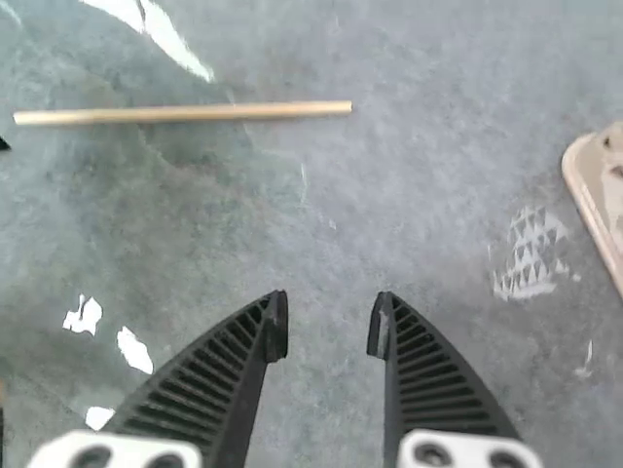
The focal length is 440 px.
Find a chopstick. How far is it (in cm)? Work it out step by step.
Location: (186, 114)
Edge pixels: (14, 119), (351, 108)
Size in the image = √((351 − 14)² + (119 − 108)²) = 337 px
Physical size ≈ 19.9 cm
Distance = focal length × physical size ÷ size in the image = 440 × 19.9 ÷ 337 = 26.0 cm
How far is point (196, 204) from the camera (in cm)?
24.8
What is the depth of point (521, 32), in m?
0.274
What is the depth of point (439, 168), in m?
0.254
